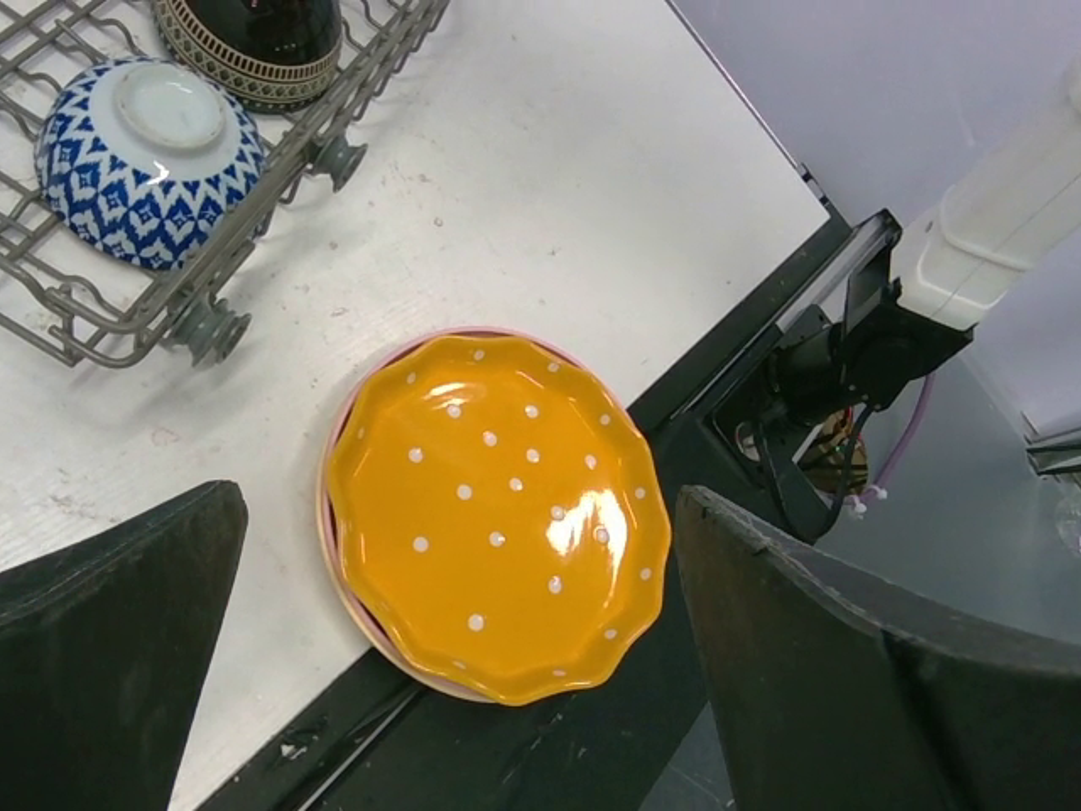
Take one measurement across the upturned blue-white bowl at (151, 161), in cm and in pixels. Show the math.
Real size ≈ 10.0 cm
Edge pixels: (88, 243), (199, 76)
Apparent size = √((199 - 88)² + (243 - 76)²) = 201 px
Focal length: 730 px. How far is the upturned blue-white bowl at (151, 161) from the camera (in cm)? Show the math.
Distance from the camera = focal length × real size / apparent size = 730 × 10.0 / 201 = 36.3 cm
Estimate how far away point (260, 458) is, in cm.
37.7
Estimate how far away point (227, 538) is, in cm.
13.9
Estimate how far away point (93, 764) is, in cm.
9.3
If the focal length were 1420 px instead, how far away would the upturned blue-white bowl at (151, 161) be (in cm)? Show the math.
Distance from the camera = focal length × real size / apparent size = 1420 × 10.0 / 201 = 70.6 cm
